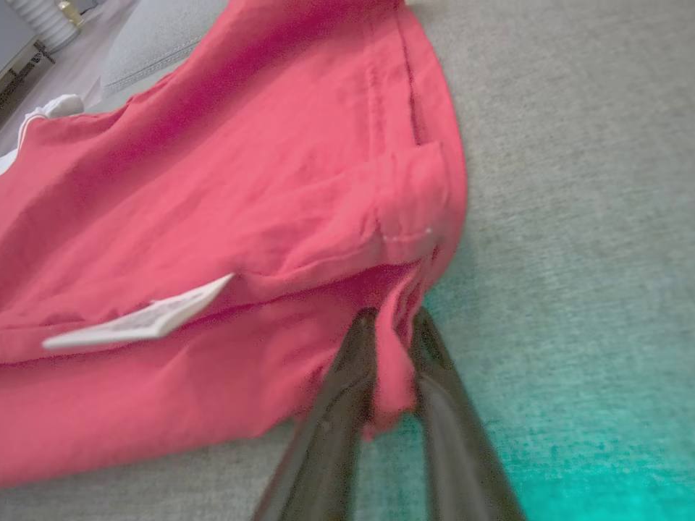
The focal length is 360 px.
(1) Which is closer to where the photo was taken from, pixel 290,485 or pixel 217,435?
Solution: pixel 290,485
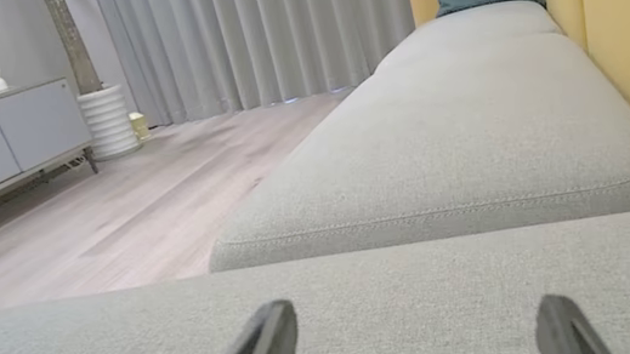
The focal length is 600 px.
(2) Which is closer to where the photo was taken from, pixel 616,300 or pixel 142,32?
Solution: pixel 616,300
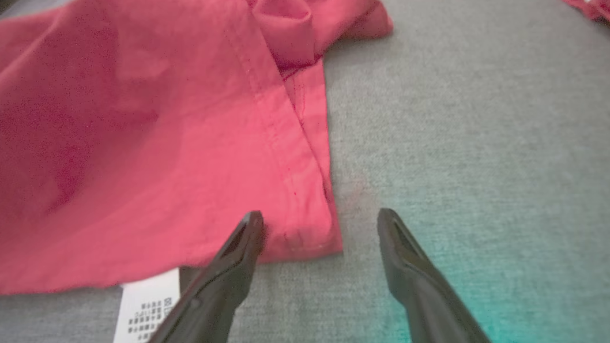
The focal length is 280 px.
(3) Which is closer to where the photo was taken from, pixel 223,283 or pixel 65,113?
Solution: pixel 223,283
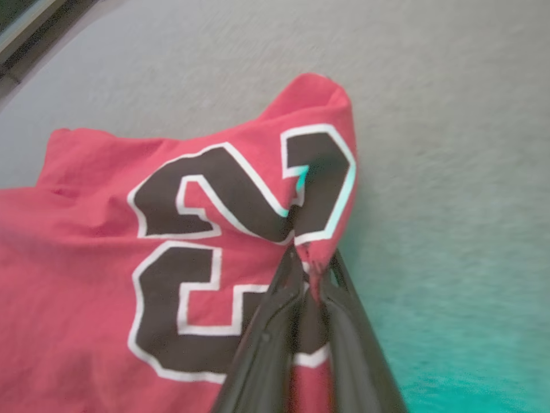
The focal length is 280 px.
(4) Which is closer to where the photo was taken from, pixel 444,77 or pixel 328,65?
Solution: pixel 444,77
